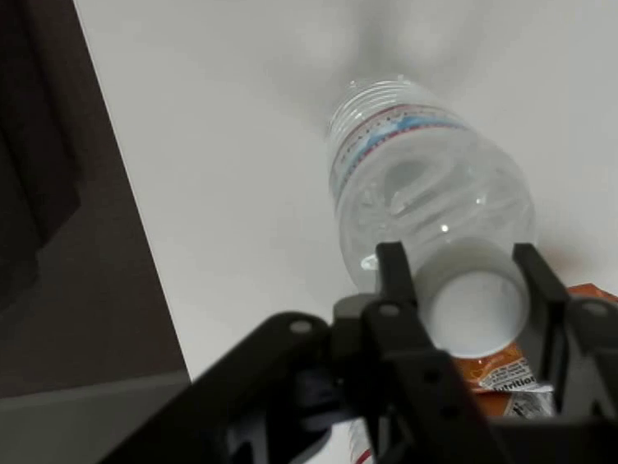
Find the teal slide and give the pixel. I can't tell, because I don't see any teal slide.
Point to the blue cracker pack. I don't see the blue cracker pack anywhere in the frame.
